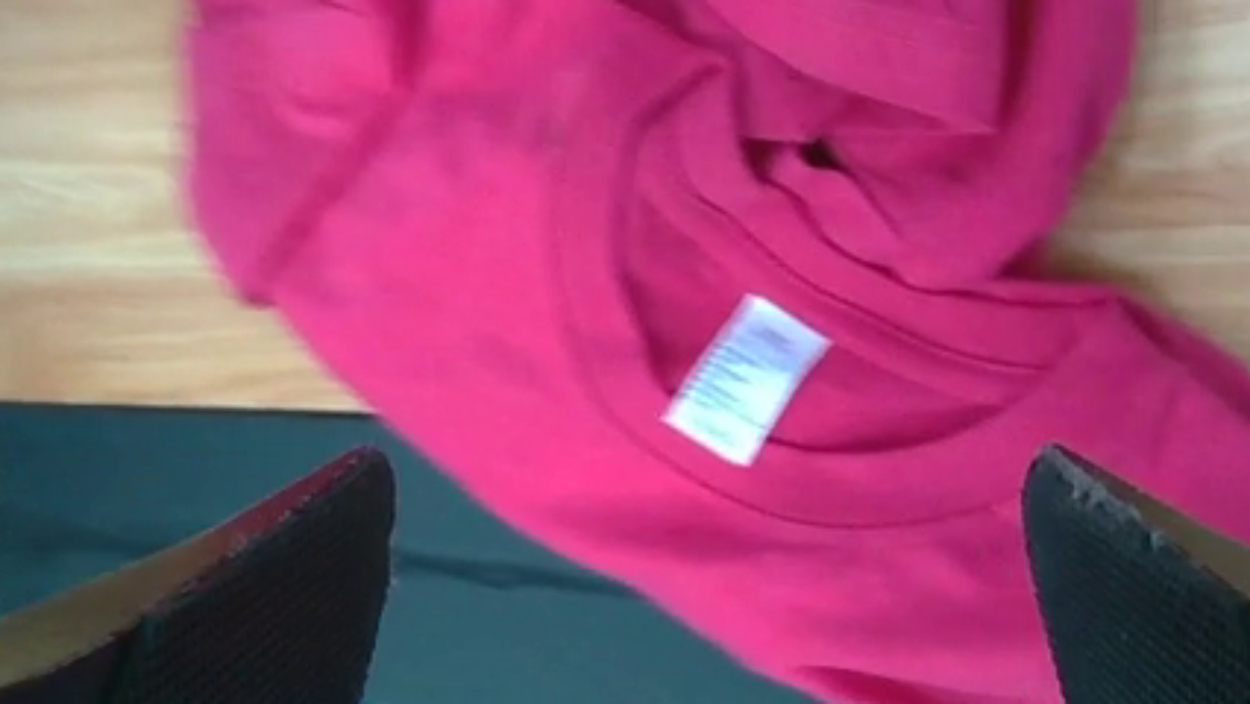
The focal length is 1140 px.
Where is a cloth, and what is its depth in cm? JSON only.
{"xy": [661, 39], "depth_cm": 29.2}
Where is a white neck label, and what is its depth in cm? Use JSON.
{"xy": [735, 394], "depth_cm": 30.8}
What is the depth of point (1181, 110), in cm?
28.2
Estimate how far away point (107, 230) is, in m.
0.404
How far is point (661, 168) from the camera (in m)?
0.287
